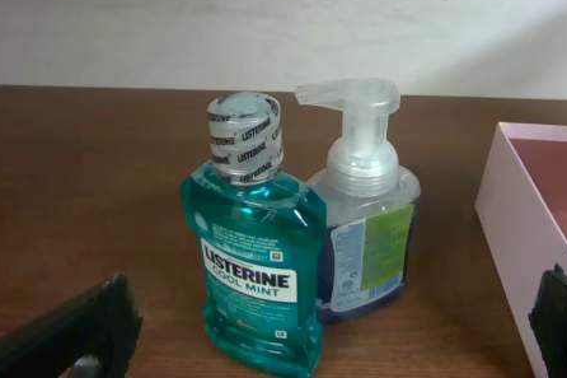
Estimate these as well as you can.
A hand reaching in from which edge of the photo is less likely to knock the box at 565,172, left or right? Return JSON.
Answer:
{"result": "left"}
If a laser pointer held at the pump soap bottle at 368,189 put its dot on the teal mouthwash bottle at 254,210, in which direction across the image was it shining, right or left? Return JSON.
Answer:
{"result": "left"}
If I poke the box at 565,172 on its left side, will it slide toward the centre of the photo? Return JSON.
Answer:
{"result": "no"}
